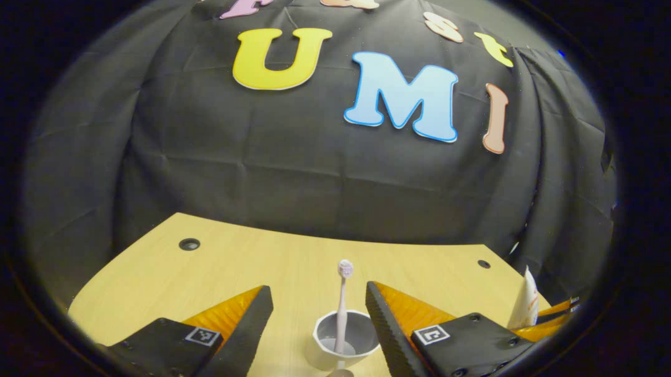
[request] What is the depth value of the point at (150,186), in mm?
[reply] 536
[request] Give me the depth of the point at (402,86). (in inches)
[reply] 22
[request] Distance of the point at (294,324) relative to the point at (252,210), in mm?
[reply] 459
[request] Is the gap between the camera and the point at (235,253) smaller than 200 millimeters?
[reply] Nope.
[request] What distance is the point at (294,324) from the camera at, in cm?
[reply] 24
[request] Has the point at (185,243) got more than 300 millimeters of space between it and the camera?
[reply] Yep.
